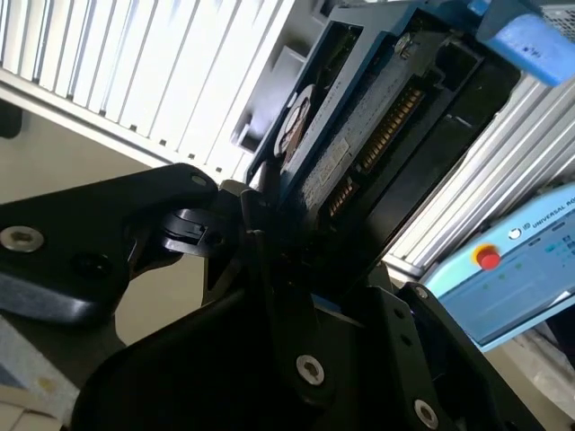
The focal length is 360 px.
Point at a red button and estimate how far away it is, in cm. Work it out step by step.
Location: (488, 258)
Edges: (483, 249), (494, 268)
Size in the image = sqrt((494 - 483)**2 + (268 - 249)**2) = 22 px
Real size ~ 3.2 cm
Distance = focal length * real size / size in the image = 360 * 3.2 / 22 = 52.4 cm
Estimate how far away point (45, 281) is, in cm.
6.1
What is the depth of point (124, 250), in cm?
7.5
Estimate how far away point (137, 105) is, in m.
0.44
